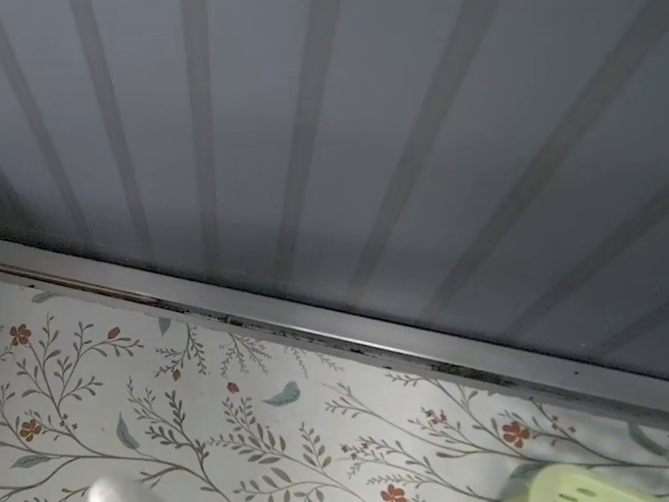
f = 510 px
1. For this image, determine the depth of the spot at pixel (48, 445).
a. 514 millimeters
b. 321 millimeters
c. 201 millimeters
b.
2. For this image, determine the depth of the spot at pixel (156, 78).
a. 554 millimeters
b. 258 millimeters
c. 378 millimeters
b.
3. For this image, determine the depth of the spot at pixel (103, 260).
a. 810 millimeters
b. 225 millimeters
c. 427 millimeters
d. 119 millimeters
c.
